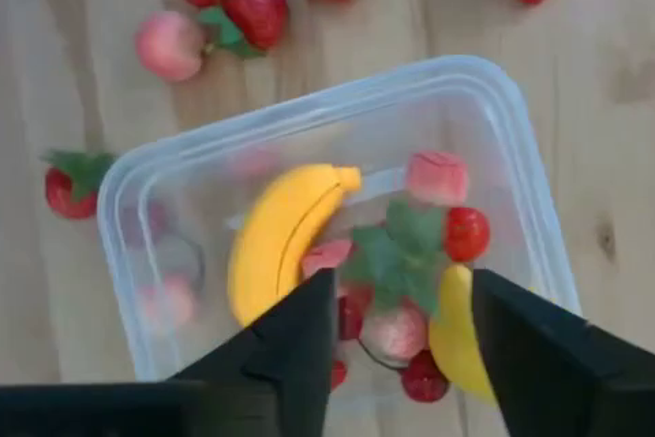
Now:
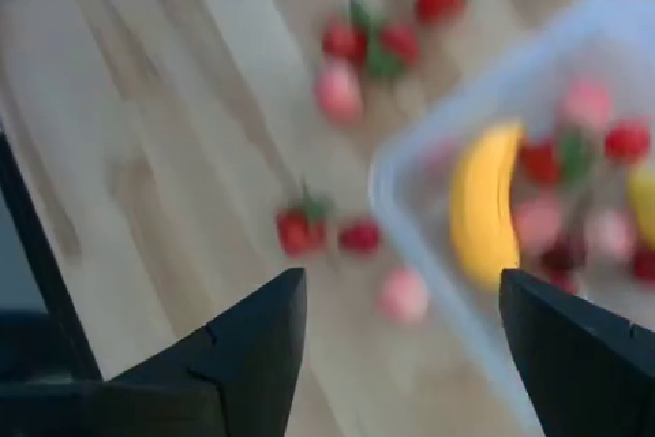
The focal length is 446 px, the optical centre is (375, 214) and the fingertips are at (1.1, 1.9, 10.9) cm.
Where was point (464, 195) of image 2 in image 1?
[257, 221]
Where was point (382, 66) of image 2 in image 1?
[225, 36]
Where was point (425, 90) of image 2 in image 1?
[277, 78]
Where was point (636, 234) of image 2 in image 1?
[428, 340]
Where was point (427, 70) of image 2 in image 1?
[295, 54]
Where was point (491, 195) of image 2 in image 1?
[284, 234]
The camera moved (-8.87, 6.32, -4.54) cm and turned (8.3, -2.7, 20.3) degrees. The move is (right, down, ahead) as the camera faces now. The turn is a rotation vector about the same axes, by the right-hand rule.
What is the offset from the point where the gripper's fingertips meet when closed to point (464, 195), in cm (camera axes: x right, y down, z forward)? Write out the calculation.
Same point in image 1: (257, 221)
Lens distortion: small
With the camera's turn undone = (257, 221) rotated by (-8.3, 2.7, -20.3) degrees = (298, 322)
Parallax in x = 298 - 464 = -166 px
Pixels from centre = 298 - 375 = -77 px
Depth = (focal length * move right - pixels from centre * move ahead) / parallax = (446 * (-8.87) - (-77) * (-4.54)) / (-166) = (-3956.02 - 349.58) / (-166) = -4305.6 / (-166) = 25.9 cm
Right of the camera = (x - centre x) * depth / focal length = (464 - 375) * 25.9 / 446 = 5.2 cm
Down from the camera = (y - centre y) * depth / focal length = (195 - 214) * 25.9 / 446 = -1.1 cm
From the fingertips = (right, down, depth) - fingertips = (5.2, -1.1, 25.9) - (1.1, 1.9, 10.9) = (4.1, -3.0, 15.0) cm
Between the fingers? no
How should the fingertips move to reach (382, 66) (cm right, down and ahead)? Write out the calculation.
Same point in image 1: (225, 36)
Lens distortion: small
With the camera's turn undone = (225, 36) rotated by (-8.3, 2.7, -20.3) degrees = (214, 163)
Parallax in x = 214 - 382 = -168 px
Pixels from centre = 214 - 375 = -161 px
Depth = (focal length * move right - pixels from centre * move ahead) / parallax = (446 * (-8.87) - (-161) * (-4.54)) / (-168) = (-3956.02 - 730.94) / (-168) = -4686.96 / (-168) = 27.9 cm
Right of the camera = (x - centre x) * depth / focal length = (382 - 375) * 27.9 / 446 = 0.4 cm
Down from the camera = (y - centre y) * depth / focal length = (66 - 214) * 27.9 / 446 = -9.3 cm
From the fingertips = (right, down, depth) - fingertips = (0.4, -9.3, 27.9) - (1.1, 1.9, 10.9) = (-0.7, -11.2, 17.0) cm
Between the fingers? no
